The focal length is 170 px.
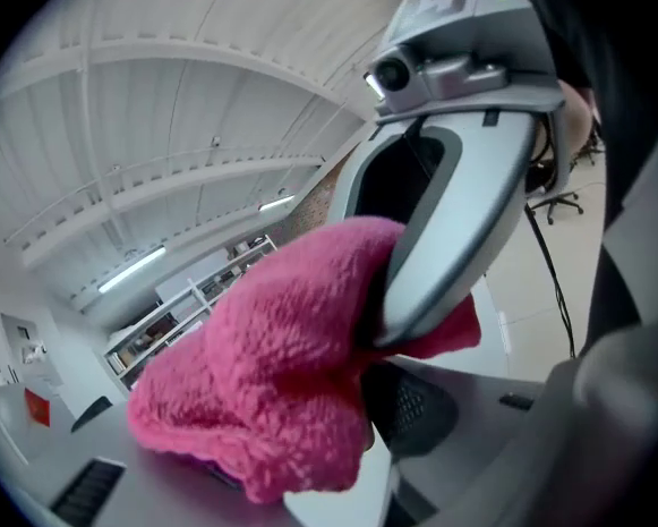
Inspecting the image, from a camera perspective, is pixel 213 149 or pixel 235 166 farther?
pixel 235 166

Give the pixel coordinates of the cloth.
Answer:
(274, 359)

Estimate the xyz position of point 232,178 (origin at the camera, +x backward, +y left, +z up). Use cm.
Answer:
(-256.7, 166.8, 151.0)

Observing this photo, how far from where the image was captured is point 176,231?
248.0 centimetres

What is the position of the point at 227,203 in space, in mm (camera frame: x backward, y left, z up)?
(-3102, 2097, 1267)

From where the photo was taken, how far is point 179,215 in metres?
2.24

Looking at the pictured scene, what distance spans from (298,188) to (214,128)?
11.520 feet

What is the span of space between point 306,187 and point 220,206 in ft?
8.45

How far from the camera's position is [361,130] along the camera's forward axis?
3.43 metres

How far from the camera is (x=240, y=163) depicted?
229.9cm

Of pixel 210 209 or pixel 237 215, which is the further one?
pixel 237 215

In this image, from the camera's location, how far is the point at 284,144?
2.69 meters

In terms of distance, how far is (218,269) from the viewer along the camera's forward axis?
9.527 ft

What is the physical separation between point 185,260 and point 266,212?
259.3cm

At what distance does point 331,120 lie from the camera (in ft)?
9.09

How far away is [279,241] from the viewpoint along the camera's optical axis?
20.099ft

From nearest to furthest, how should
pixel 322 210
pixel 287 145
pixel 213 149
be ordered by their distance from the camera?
1. pixel 213 149
2. pixel 287 145
3. pixel 322 210

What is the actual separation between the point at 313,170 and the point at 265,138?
7.891ft
